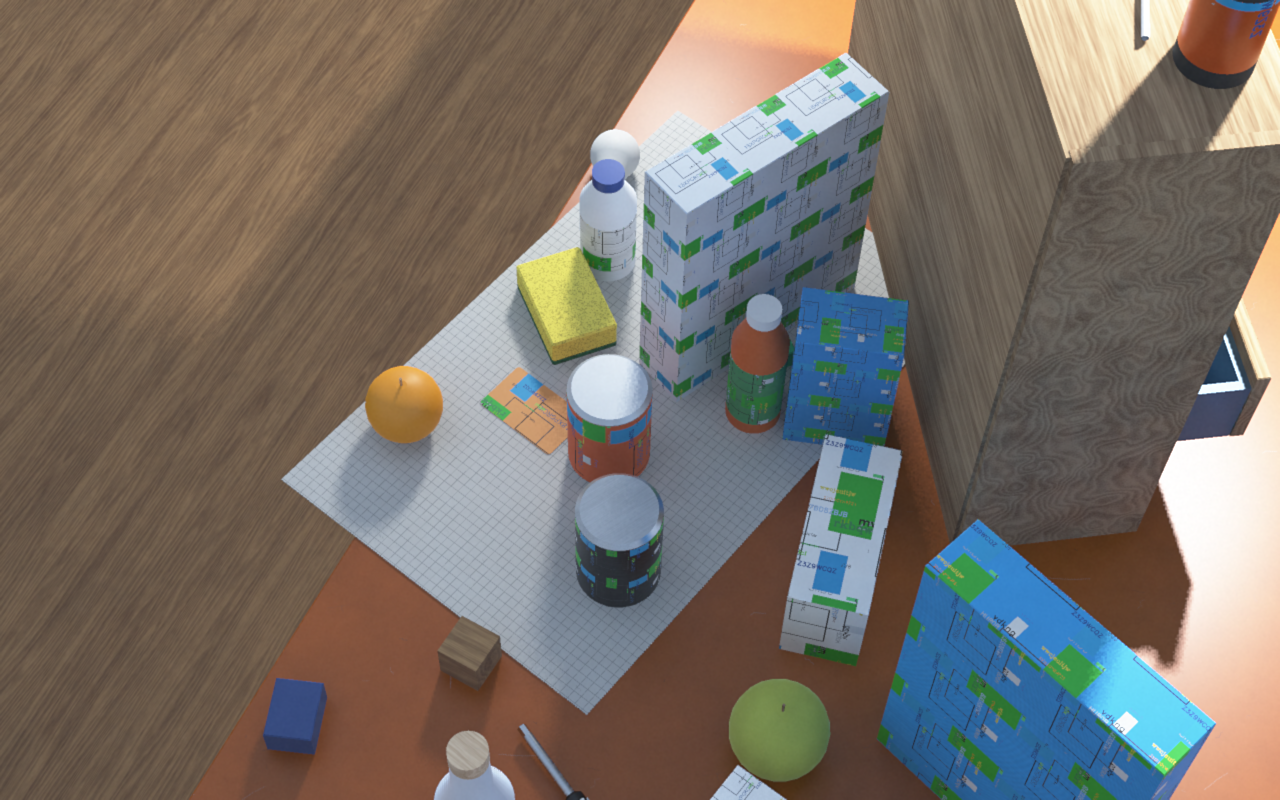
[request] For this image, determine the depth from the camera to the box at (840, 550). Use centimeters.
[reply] The distance from the camera to the box at (840, 550) is 168 centimeters.
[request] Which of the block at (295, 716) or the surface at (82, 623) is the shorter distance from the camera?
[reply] Depth-wise, of the block at (295, 716) and the surface at (82, 623), the nearer is the block at (295, 716).
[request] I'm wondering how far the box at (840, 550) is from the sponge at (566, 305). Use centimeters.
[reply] In the real scene, the sponge at (566, 305) and the box at (840, 550) are separated by 38 centimeters, point to point.
